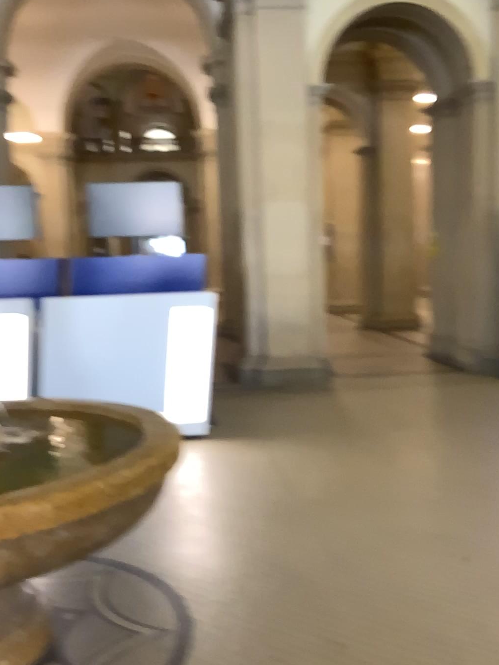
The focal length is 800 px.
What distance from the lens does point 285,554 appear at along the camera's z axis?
3779 mm

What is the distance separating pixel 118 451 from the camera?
3.12m

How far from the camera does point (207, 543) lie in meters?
3.95

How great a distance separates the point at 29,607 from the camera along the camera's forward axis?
2996 millimetres

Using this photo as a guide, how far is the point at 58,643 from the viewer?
2986 millimetres

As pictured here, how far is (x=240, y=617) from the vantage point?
10.3ft

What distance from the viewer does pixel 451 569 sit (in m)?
3.53

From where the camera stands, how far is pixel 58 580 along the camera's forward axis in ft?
11.4

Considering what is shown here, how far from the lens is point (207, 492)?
4772mm
